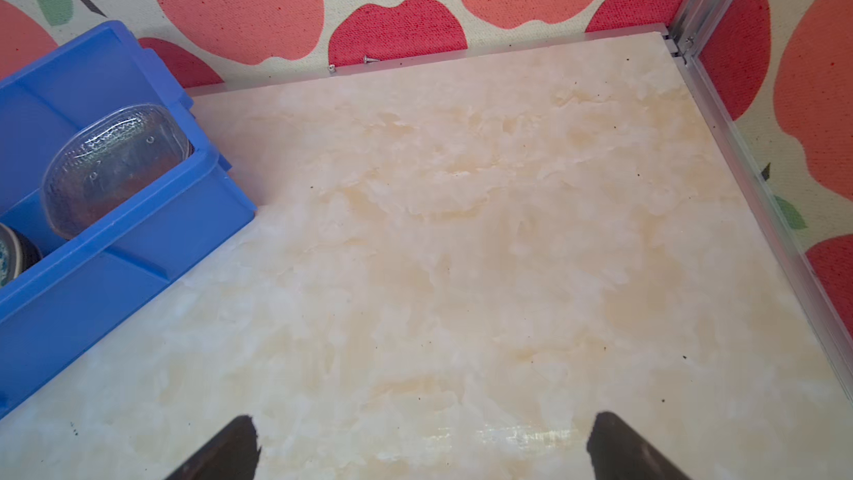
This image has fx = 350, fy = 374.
The arm's lateral step to align the jaws with the blue plastic bin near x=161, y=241 is 22.0 cm left.
In the pointing direction, the distance still to close between the jaws and the blue plastic bin is 20.3 cm.
